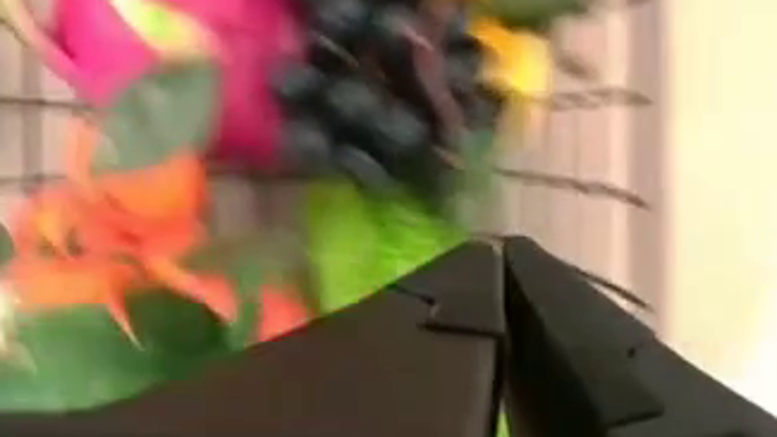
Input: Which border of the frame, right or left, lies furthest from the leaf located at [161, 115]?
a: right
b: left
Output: a
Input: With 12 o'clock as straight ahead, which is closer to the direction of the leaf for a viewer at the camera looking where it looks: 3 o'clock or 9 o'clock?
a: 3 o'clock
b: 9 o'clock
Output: b
